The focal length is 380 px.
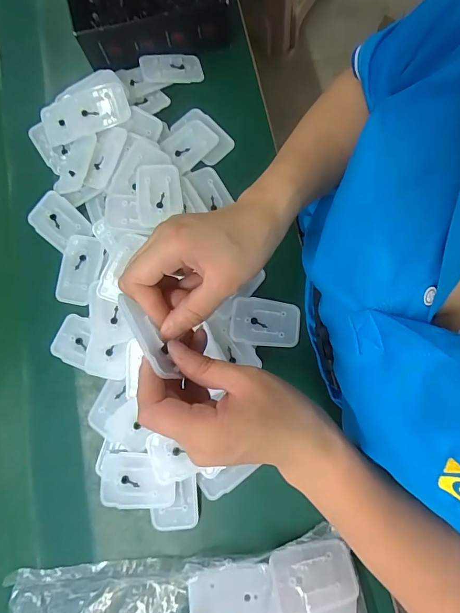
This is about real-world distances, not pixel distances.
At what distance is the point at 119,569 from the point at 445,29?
1.559ft

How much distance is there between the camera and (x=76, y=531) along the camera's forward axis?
1.225 ft

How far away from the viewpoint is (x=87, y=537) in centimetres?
37.1

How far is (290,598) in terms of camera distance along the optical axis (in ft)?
1.06

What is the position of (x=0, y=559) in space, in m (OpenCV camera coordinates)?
(-0.205, 0.226, 0.380)

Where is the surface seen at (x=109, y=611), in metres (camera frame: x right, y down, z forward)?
(-0.101, 0.255, 0.354)

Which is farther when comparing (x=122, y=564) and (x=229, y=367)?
(x=122, y=564)

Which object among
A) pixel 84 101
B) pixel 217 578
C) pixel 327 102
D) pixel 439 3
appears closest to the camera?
pixel 439 3

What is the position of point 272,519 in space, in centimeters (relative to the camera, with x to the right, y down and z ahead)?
(4.0, 19.3, 36.3)

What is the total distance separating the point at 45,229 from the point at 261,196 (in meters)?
0.26

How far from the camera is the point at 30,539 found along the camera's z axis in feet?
1.24

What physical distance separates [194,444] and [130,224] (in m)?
0.23

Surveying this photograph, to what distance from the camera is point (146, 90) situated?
1.335 ft

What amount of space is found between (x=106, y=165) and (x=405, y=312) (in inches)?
13.02

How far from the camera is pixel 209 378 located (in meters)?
0.24

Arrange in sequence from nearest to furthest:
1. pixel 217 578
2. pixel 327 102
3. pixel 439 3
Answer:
pixel 439 3 < pixel 327 102 < pixel 217 578

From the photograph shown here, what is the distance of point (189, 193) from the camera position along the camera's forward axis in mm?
391

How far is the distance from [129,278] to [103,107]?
25.0 cm

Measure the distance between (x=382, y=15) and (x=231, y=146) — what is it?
1.33 m

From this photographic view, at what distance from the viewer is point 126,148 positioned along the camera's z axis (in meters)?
0.39

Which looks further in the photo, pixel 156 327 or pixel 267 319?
pixel 267 319

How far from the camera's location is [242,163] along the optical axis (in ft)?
1.34
